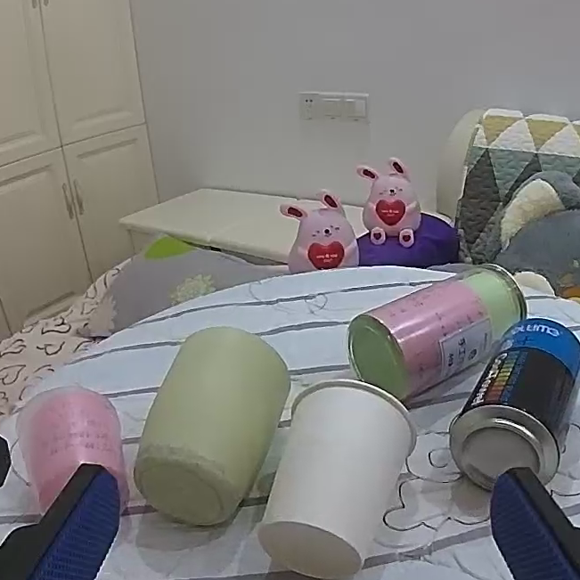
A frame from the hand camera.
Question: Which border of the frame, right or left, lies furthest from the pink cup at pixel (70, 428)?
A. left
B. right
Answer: B

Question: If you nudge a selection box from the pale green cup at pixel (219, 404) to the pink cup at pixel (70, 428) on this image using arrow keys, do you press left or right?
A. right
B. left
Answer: B

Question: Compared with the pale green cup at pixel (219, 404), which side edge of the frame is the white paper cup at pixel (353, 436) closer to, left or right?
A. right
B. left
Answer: A

